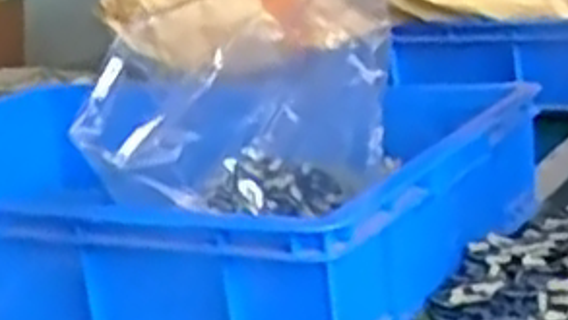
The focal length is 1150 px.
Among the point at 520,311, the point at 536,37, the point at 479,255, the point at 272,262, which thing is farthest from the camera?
the point at 536,37

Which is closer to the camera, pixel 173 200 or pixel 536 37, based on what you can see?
pixel 173 200

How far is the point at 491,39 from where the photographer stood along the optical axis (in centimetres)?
137.3

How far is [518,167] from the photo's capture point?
1.03 m

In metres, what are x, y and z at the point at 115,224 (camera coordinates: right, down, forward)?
(-0.114, 0.043, 0.785)

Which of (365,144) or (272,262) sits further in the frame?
(365,144)

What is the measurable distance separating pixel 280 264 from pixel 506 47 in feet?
2.35

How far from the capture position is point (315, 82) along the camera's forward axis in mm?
867

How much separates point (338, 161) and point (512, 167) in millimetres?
184

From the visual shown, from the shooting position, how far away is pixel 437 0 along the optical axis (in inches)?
56.25

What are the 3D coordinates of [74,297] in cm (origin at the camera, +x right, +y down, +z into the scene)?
(-15.2, 10.0, 84.9)

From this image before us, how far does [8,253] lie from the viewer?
0.88 m

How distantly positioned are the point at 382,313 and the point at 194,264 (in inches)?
5.40

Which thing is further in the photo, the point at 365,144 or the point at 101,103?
the point at 365,144

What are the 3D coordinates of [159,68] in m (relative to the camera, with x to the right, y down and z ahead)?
(-0.154, -0.114, 1.437)

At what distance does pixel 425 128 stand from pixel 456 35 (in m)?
0.31

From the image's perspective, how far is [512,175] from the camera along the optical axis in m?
1.03

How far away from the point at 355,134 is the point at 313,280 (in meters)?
0.19

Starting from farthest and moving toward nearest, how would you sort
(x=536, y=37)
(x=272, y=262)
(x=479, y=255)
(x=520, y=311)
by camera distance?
(x=536, y=37), (x=479, y=255), (x=520, y=311), (x=272, y=262)

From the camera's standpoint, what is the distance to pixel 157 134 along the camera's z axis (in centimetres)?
81.8

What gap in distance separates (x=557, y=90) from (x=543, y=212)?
14.37 inches

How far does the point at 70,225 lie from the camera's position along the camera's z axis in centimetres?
81.2

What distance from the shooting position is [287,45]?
2.796ft
